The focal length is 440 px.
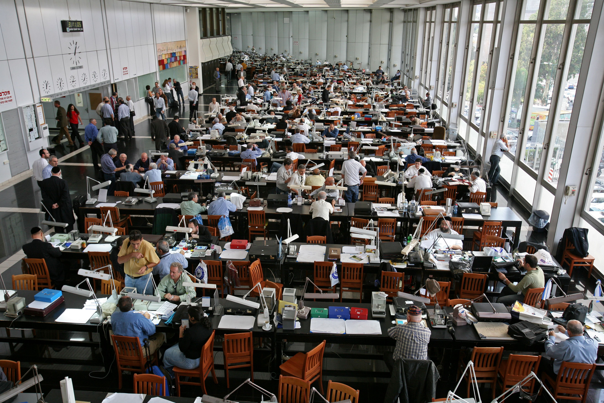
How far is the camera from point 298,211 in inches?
338

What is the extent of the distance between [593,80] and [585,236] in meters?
2.78

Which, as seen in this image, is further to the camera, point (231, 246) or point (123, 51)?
point (123, 51)

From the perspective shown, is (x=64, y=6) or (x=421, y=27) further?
(x=421, y=27)

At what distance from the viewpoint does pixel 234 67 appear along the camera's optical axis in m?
35.0

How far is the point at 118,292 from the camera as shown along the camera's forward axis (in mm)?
6215

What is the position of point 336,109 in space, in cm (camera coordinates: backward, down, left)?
(-1697, -352, -131)

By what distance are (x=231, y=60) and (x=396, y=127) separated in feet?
81.0

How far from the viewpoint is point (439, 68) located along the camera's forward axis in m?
22.4

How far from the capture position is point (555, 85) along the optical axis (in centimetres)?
949

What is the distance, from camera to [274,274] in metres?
8.09

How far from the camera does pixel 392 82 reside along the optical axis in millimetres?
27672

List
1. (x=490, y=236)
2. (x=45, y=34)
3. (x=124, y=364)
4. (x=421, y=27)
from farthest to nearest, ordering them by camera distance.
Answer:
1. (x=421, y=27)
2. (x=45, y=34)
3. (x=490, y=236)
4. (x=124, y=364)

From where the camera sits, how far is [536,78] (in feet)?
35.9

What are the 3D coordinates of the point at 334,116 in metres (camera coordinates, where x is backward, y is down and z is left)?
(-16.78, -3.22, -1.21)

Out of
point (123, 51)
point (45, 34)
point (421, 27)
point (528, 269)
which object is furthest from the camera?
point (421, 27)

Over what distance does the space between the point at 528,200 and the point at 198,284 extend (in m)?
8.92

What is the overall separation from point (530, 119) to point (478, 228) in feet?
11.1

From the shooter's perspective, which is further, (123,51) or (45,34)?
(123,51)

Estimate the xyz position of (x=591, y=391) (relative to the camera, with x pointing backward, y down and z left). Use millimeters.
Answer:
(-5383, 2298, -3502)

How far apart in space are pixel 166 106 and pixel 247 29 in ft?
82.9

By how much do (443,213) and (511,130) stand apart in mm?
5778

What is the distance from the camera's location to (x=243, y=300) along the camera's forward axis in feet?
16.6
